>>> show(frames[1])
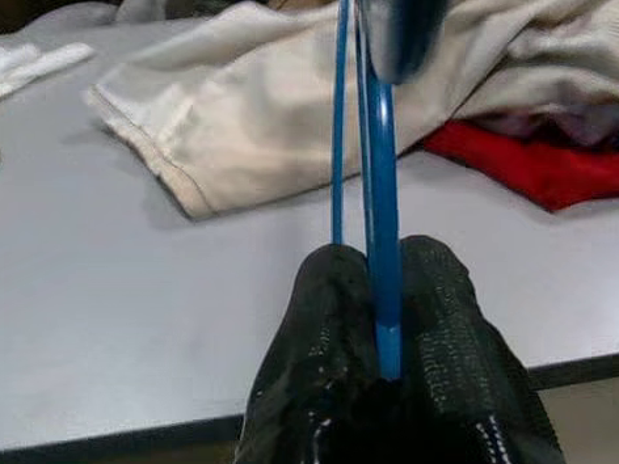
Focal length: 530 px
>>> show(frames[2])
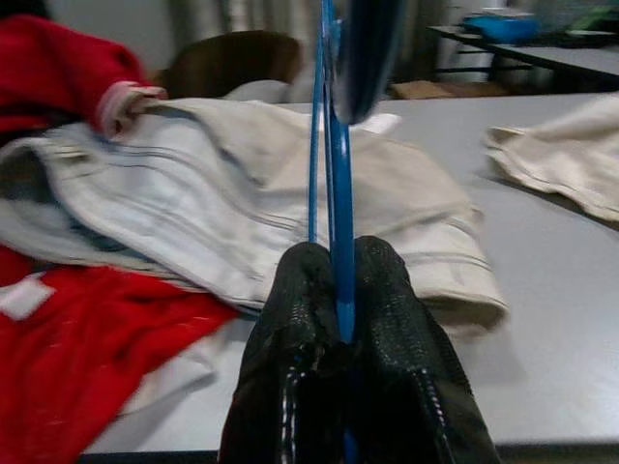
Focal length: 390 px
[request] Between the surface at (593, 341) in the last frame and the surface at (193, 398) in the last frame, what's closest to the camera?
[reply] surface at (193, 398) in the last frame
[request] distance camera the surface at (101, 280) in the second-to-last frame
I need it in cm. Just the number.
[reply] 25.8
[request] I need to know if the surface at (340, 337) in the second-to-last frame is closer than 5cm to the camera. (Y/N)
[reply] N
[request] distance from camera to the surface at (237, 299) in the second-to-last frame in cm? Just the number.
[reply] 23.7
